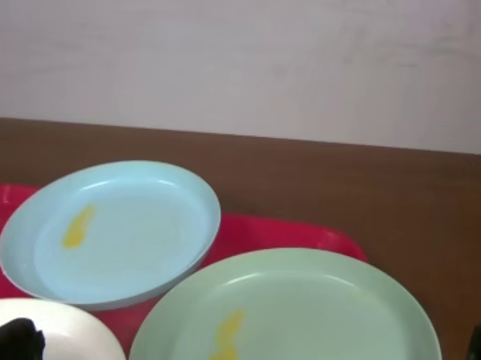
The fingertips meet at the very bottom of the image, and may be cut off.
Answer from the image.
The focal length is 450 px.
<question>would 7 centimeters of forward travel leave the gripper short of the mint green plate at x=287, y=341
Format: JSON</question>
<answer>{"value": true}</answer>
<question>How far in front of the end effector tip, along its axis, is the blue plate at x=107, y=237 (cm)? Format: JSON</question>
<answer>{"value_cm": 27.1}</answer>
<question>Which way is the blue plate at x=107, y=237 from the gripper, left or right? Format: JSON</question>
<answer>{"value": "left"}</answer>
<question>Which way must you shift to be aligned with the mint green plate at x=287, y=341: left or right? Format: JSON</question>
<answer>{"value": "right"}</answer>
